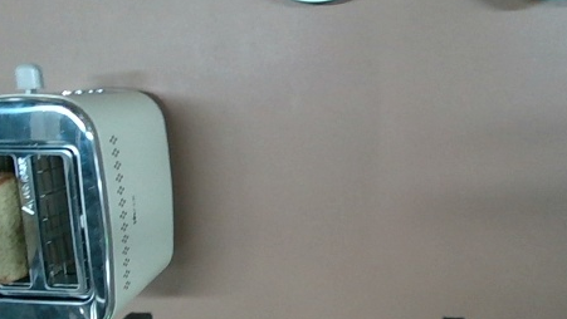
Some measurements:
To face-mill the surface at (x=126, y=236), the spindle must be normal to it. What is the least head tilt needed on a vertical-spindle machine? Approx. 86°.
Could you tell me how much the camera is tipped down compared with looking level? Approx. 76°.
